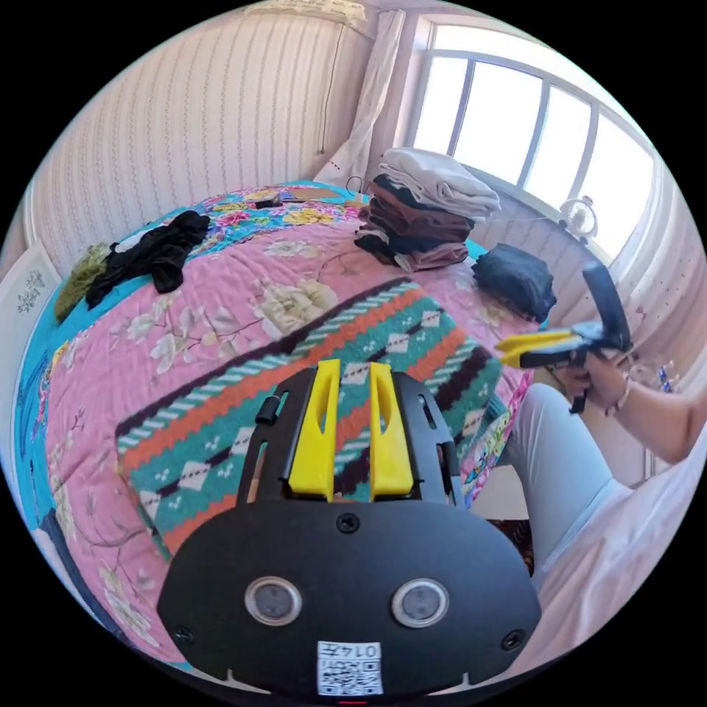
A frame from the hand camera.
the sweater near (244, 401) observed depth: 22.7 centimetres
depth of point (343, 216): 72.4 centimetres
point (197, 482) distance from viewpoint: 15.9 centimetres
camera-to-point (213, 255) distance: 44.5 centimetres
